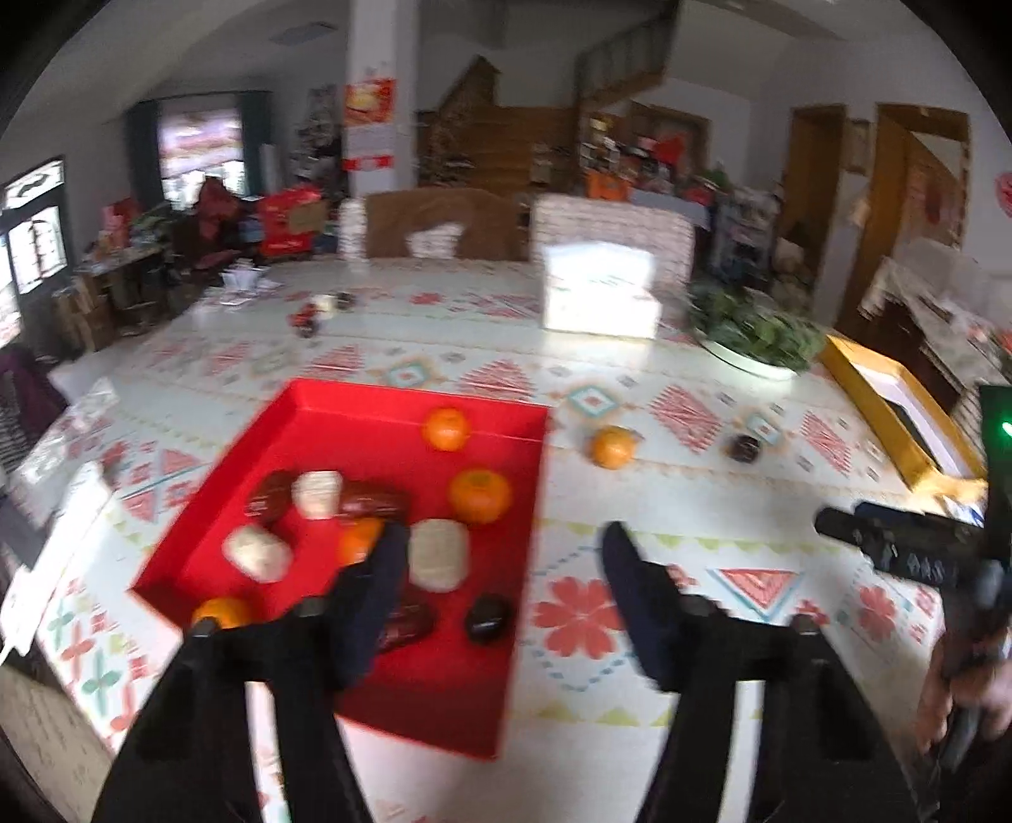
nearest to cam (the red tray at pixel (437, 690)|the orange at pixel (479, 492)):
red tray
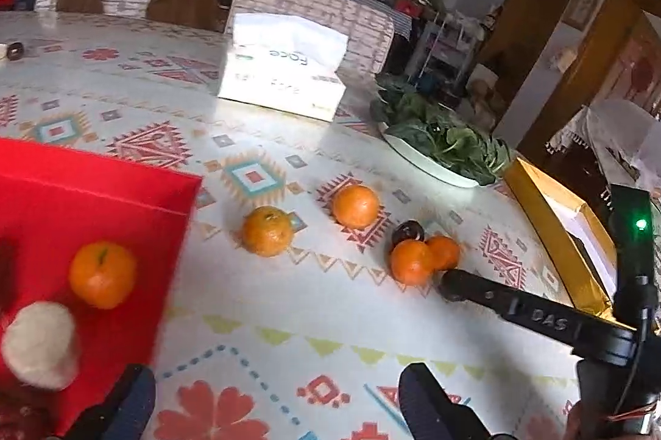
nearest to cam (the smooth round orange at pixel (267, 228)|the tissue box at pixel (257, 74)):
smooth round orange
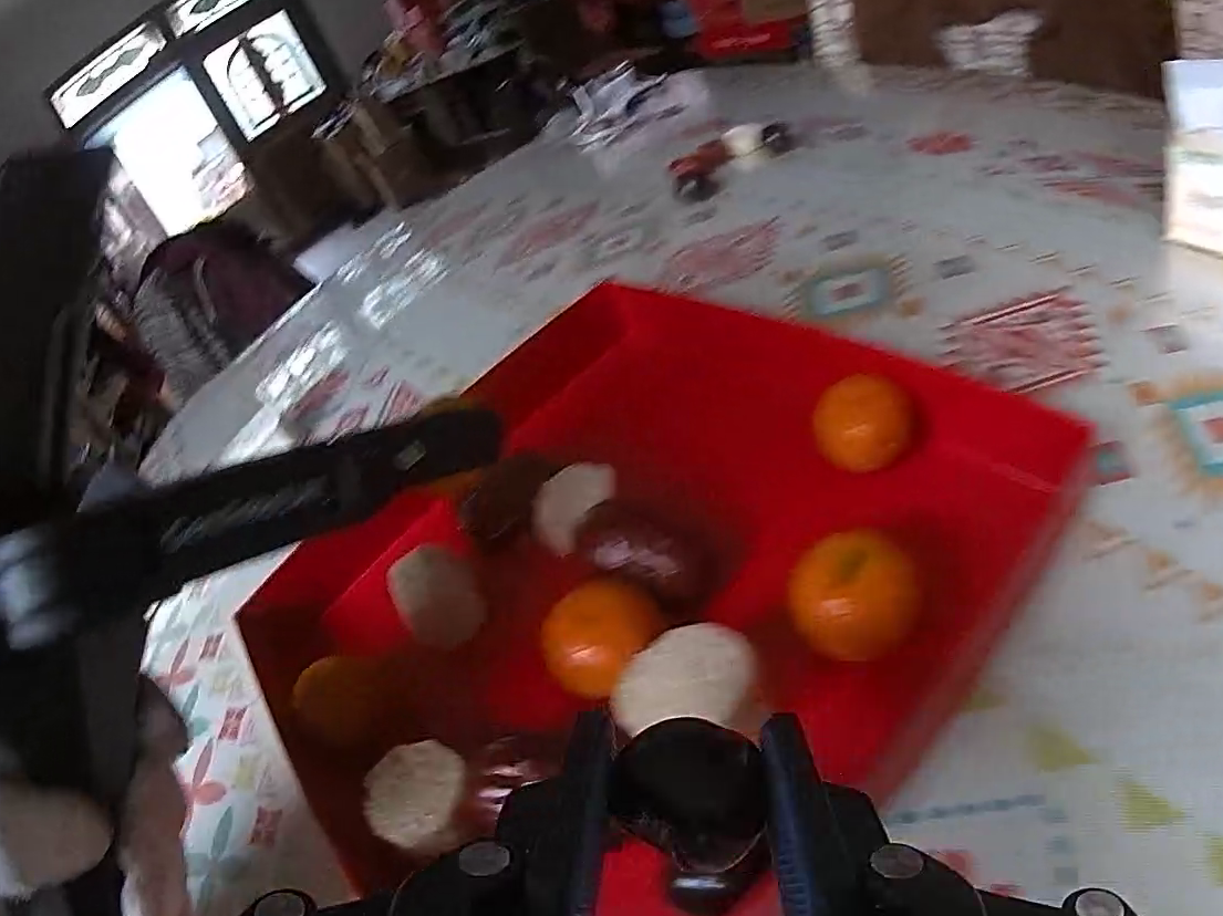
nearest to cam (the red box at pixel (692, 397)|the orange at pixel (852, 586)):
orange
